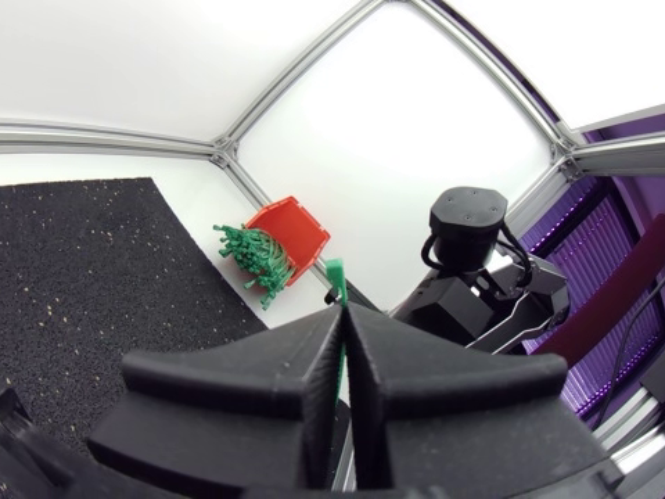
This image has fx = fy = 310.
Q1. I need the actual distance from the surface at column 394, row 111 to the surface at column 286, row 118, not the on-screen one. (Unit: metres) Leave out the unit.
A1. 0.308

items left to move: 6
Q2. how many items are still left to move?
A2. 6 items

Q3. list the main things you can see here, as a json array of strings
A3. ["black gripper", "green thin item", "red bin", "bunch of green stringy items", "black robot arm", "speckled dark mat", "metal frame", "white panels"]

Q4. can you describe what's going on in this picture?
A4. a dark gripper is closed around something thin and green inside a white-walled enclosure with a metal frame. a red container with a bunch of green stringy things spilling out sits near the wall, and a black robot arm is off to the right. purple light shows through on the far right side.

Q5. Estimate depth: the red box at column 290, row 237. (Unit: metres) Leave out the unit.
A5. 0.758

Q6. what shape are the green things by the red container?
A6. they're long, thin and stringy, bunched together with knobbly ends.

